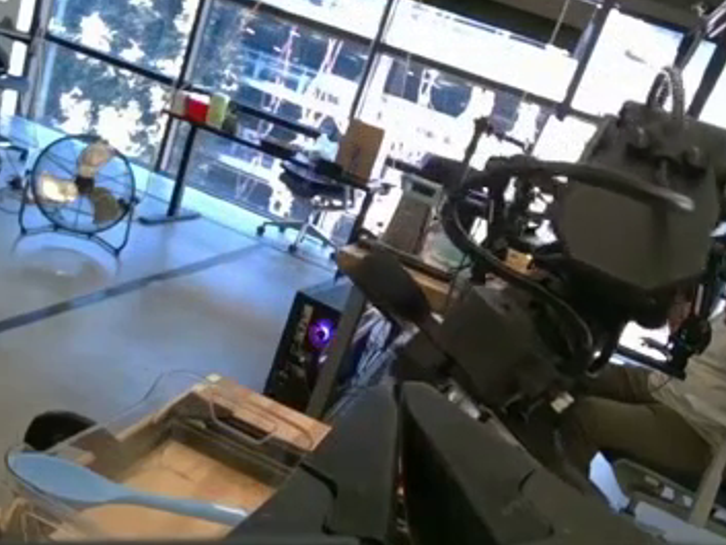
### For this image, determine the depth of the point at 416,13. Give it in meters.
About 4.333m.

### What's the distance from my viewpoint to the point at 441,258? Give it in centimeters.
About 213.2cm.

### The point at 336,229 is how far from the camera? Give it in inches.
About 184.3in.

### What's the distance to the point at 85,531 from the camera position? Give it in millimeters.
About 558mm.

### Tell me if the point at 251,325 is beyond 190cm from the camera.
Yes.

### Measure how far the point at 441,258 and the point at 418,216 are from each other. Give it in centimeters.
About 15.0cm.

